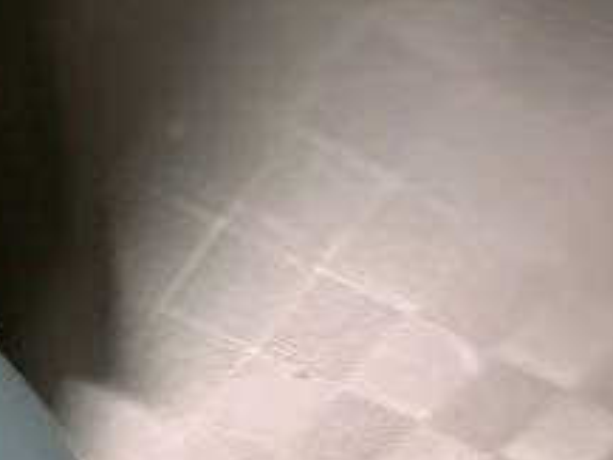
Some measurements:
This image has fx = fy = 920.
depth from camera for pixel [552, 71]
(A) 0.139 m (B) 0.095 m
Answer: (B) 0.095 m
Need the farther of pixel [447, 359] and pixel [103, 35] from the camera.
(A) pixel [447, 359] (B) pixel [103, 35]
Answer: (A) pixel [447, 359]
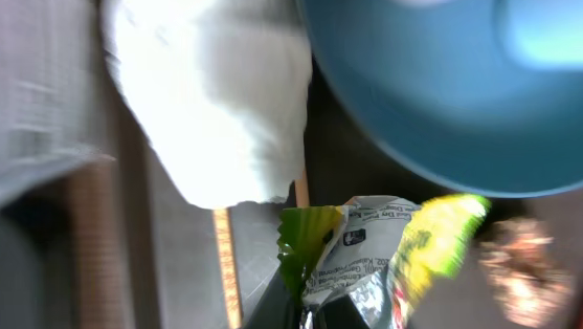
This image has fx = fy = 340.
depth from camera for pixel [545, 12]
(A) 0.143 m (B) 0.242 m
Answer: (A) 0.143 m
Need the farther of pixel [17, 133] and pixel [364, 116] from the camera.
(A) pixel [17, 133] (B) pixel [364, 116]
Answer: (B) pixel [364, 116]
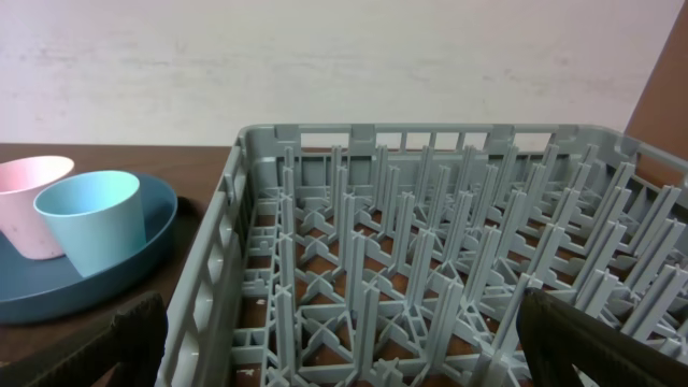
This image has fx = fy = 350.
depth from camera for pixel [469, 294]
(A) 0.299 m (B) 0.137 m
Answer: (A) 0.299 m
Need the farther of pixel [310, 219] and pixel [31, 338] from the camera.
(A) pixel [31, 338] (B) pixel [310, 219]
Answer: (B) pixel [310, 219]
